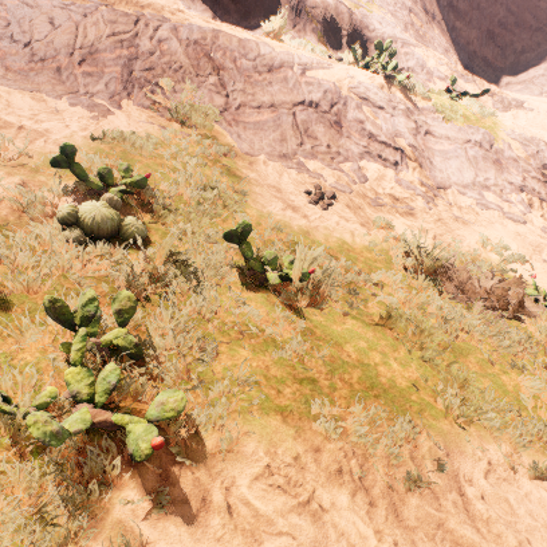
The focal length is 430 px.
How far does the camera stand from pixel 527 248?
6.27 m

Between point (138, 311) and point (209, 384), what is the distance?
27.6 inches

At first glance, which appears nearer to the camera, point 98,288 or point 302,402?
point 302,402

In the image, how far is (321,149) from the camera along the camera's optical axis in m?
6.19

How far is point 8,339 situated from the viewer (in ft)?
7.28

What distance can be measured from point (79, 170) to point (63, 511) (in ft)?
10.1

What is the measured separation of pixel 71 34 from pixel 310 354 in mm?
5733

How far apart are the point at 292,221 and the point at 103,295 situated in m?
2.55

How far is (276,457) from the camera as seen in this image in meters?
2.03

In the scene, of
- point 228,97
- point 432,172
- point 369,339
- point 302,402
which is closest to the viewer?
point 302,402

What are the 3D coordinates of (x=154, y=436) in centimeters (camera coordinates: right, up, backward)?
(-48, -66, -165)

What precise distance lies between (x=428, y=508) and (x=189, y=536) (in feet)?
3.92

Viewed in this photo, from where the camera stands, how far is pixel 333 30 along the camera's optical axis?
30.2 feet

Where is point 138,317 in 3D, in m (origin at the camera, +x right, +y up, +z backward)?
(-0.81, -0.27, -2.55)

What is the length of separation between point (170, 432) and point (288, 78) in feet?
19.2

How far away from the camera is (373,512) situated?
1.94m

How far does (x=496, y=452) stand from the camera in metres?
2.56

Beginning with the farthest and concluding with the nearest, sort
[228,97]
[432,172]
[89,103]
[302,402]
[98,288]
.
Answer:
[432,172] > [228,97] > [89,103] > [98,288] > [302,402]

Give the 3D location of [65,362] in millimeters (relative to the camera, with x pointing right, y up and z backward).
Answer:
(-1098, -476, -2188)

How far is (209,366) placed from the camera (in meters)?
2.49

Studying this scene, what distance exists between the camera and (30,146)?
4.55 meters

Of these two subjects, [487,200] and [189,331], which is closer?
[189,331]

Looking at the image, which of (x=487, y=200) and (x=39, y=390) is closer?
(x=39, y=390)
